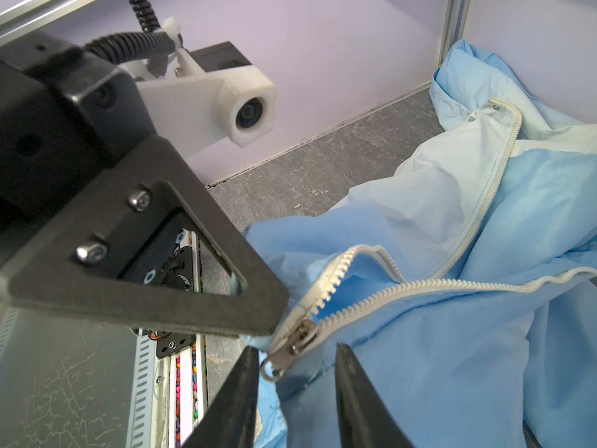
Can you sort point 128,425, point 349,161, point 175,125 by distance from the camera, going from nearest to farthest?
point 175,125, point 128,425, point 349,161

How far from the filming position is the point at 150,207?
9.0 cm

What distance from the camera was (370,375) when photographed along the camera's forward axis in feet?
0.46

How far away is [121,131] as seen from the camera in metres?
0.08

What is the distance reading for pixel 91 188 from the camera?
81 millimetres

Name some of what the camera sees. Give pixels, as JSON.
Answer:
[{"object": "metal zipper slider", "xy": [292, 341]}]

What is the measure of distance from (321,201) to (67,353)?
1.874 feet

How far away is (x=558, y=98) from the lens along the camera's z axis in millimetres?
447

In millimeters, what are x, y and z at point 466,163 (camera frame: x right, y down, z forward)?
(269, -91, 401)

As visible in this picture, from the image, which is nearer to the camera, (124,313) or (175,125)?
(124,313)

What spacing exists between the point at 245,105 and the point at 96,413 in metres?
0.54

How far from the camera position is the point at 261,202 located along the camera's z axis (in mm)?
564

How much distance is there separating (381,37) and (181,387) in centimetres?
75.0

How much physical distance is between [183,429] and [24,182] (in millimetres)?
76

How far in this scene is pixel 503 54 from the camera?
50.9 centimetres

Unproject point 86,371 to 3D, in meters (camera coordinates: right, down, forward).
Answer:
(-0.387, 0.251, 0.457)

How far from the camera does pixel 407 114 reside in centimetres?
58.3
